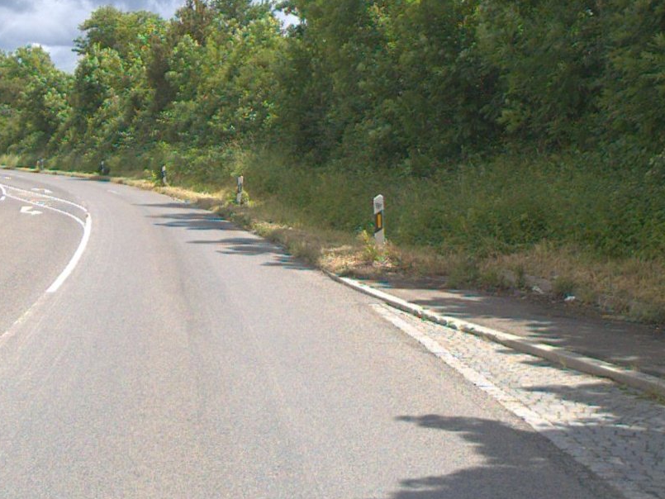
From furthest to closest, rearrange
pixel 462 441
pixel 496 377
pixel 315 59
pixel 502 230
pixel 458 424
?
pixel 315 59, pixel 502 230, pixel 496 377, pixel 458 424, pixel 462 441

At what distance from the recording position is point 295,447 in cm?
734

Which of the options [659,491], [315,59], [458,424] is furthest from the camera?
[315,59]

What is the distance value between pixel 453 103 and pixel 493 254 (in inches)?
287

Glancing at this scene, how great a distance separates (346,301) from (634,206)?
4.13 meters

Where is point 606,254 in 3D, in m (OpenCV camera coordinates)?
(3.37, 0.04, 16.89)

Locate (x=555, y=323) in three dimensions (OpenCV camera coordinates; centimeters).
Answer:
(208, 66, 1285)

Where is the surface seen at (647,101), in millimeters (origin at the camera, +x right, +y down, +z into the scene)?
(4080, -1850, 17697)

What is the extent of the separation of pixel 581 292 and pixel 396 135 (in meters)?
10.9

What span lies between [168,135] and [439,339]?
61295 mm

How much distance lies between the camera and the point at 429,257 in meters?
18.7

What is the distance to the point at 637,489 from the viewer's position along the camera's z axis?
6.66 metres

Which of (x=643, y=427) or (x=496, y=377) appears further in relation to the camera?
(x=496, y=377)

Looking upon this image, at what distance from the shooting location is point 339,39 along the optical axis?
32.8 metres

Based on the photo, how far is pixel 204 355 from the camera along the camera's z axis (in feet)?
34.6

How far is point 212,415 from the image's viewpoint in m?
8.11

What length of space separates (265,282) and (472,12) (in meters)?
11.5

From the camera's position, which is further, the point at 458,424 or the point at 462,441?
the point at 458,424

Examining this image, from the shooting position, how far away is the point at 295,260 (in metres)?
20.9

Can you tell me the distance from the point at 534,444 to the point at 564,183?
12.8 metres

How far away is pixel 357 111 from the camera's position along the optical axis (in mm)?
33030

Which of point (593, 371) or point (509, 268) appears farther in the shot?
point (509, 268)

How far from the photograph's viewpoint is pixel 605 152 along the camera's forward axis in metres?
21.6
